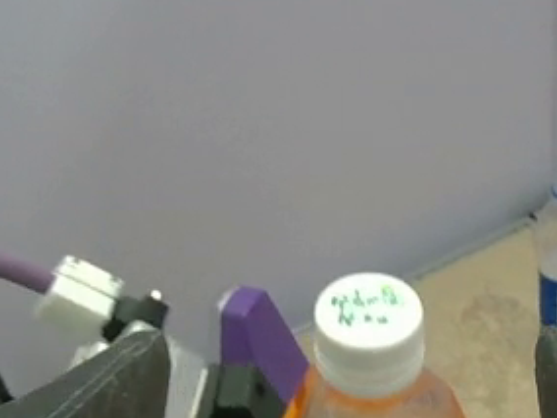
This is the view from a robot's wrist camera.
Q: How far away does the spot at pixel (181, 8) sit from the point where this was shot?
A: Approximately 75.8 cm
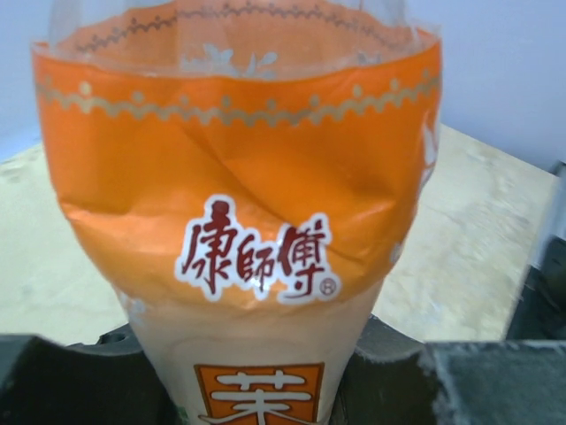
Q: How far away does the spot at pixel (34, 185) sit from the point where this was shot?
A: Approximately 49.3 cm
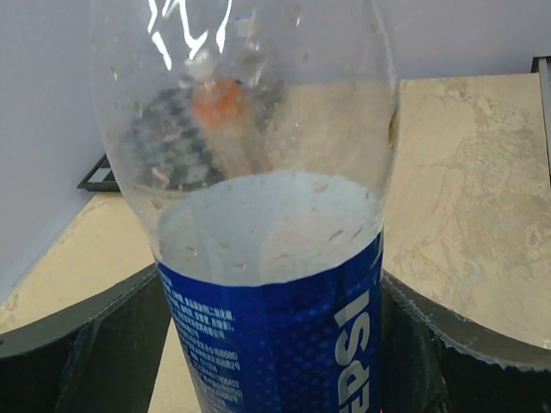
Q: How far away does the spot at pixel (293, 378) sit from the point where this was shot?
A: Approximately 8.5 cm
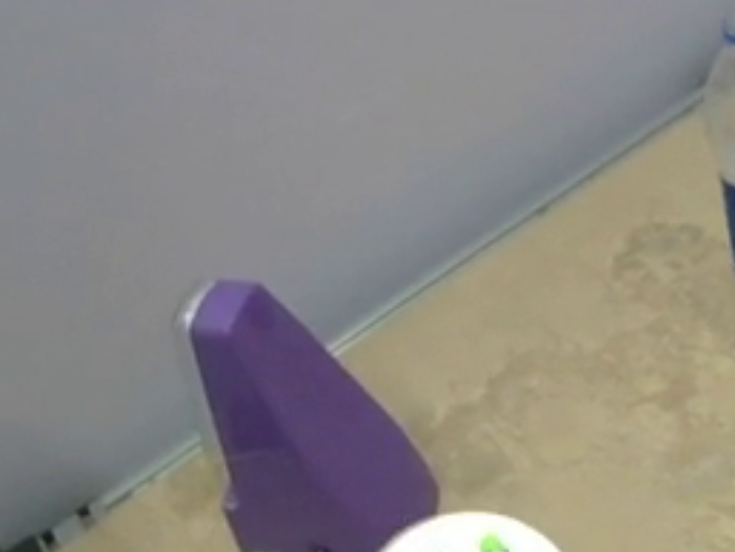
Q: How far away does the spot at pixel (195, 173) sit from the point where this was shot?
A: Approximately 78.8 cm
